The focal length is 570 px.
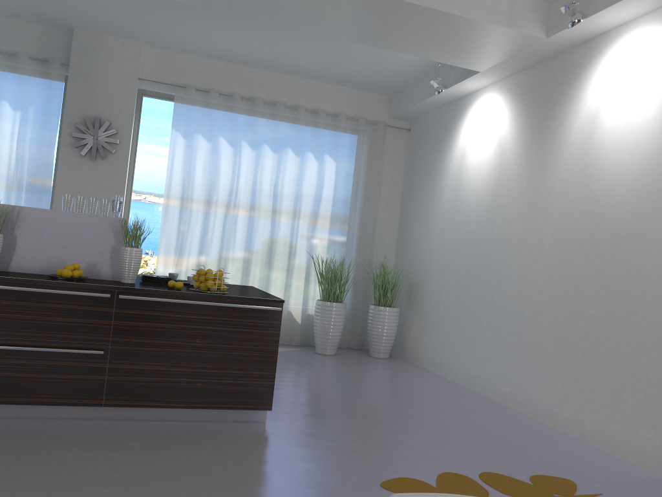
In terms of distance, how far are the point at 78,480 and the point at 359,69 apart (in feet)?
18.3

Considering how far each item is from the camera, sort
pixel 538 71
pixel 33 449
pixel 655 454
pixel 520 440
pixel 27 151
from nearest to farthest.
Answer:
pixel 33 449, pixel 655 454, pixel 520 440, pixel 538 71, pixel 27 151

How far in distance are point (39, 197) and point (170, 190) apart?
1.46 meters

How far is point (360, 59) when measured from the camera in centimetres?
663

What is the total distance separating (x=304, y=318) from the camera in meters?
7.52

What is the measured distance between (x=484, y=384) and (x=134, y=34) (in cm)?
543

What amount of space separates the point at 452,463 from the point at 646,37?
332 cm

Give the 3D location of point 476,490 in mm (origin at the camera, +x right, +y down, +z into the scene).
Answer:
(793, 1314, 3120)

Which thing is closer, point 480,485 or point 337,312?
point 480,485

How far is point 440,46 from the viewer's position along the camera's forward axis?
5.23 m

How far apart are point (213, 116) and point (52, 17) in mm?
2020

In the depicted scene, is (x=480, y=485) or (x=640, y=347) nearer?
(x=480, y=485)

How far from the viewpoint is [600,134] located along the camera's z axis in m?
4.51

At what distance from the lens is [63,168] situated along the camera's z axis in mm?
6565

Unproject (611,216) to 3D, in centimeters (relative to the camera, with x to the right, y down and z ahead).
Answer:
(211, -24, 432)

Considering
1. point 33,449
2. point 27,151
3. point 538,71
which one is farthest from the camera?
point 27,151

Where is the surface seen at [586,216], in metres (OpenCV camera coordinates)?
(2.03, -0.25, 4.57)

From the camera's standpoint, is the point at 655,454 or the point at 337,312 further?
the point at 337,312

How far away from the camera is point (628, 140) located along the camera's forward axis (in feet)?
13.9

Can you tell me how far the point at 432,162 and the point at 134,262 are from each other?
4361 mm

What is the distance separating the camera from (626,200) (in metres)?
4.20

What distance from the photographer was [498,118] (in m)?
5.91

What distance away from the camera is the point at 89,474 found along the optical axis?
2.79 m
